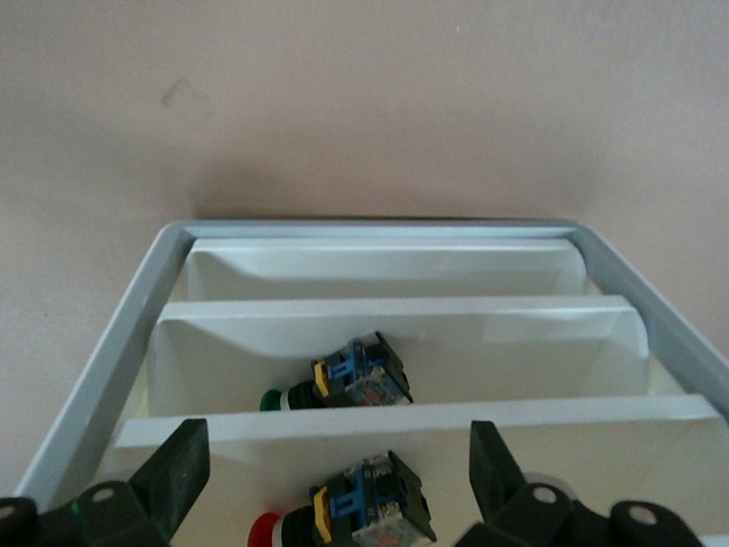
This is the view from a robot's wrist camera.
Give the depth of the spot at 474,425 relative to the camera.
The spot at 474,425 sits about 14.7 cm away.
Give the depth of the spot at 128,474 relative to the camera.
The spot at 128,474 sits about 16.3 cm away.
Give the depth of the spot at 114,170 relative to the camera.
The spot at 114,170 sits about 26.5 cm away.
